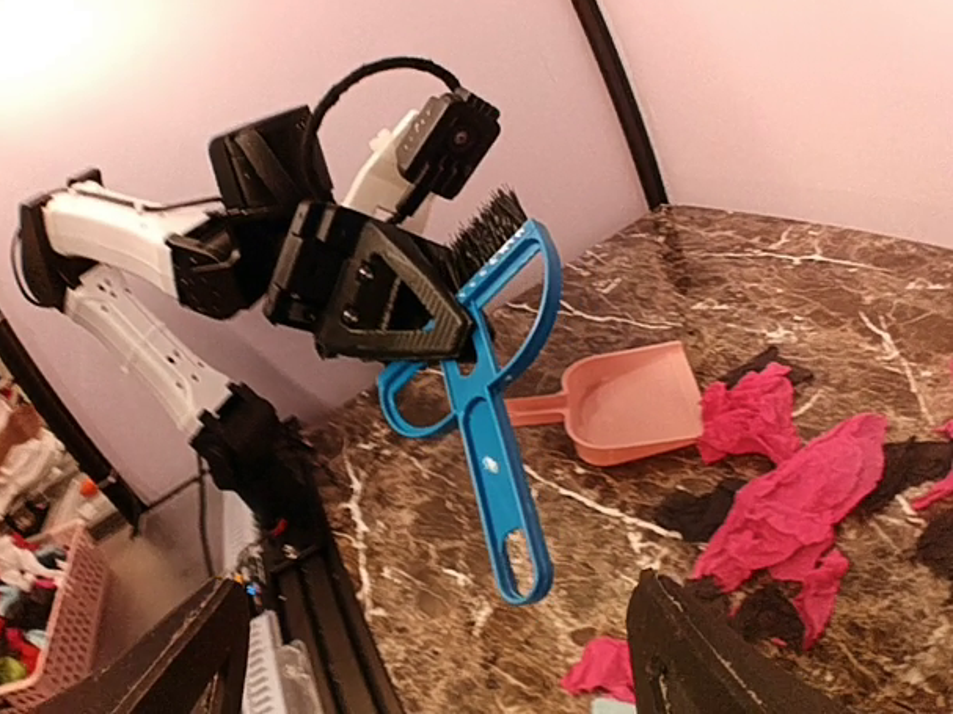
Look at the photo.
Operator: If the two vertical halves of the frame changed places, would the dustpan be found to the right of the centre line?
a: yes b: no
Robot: b: no
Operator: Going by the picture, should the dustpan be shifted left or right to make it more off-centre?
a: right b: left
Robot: a: right
